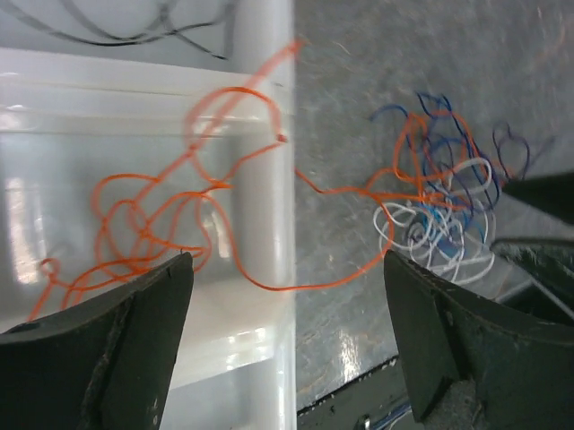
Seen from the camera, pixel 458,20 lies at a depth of 13 in.
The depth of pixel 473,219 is 15 in.
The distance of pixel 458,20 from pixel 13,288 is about 16 in.
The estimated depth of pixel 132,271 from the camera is 8 in.
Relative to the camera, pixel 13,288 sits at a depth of 7 in.
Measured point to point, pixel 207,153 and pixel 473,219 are 12 in apart.
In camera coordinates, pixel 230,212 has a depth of 9 in.
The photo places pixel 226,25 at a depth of 9 in.
